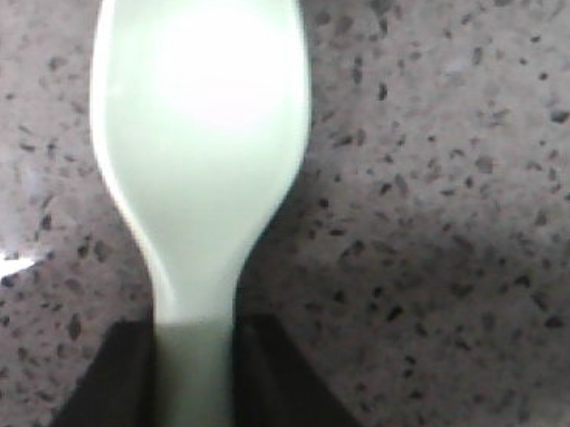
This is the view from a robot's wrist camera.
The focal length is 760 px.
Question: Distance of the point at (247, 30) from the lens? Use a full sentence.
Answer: The distance from the camera to the point at (247, 30) is 107 mm.

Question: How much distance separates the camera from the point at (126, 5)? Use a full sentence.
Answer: The range from the camera to the point at (126, 5) is 107 mm.

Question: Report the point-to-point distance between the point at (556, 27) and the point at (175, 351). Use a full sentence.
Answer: The actual distance between the point at (556, 27) and the point at (175, 351) is close to 83 mm.

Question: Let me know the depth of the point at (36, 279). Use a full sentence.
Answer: Relative to the camera, the point at (36, 279) sits at a depth of 131 mm.

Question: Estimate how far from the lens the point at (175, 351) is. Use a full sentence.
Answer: The distance from the camera to the point at (175, 351) is 115 mm.

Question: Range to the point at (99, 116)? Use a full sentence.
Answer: The distance from the camera to the point at (99, 116) is 110 mm.

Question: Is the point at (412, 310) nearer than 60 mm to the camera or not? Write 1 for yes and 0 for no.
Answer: 0

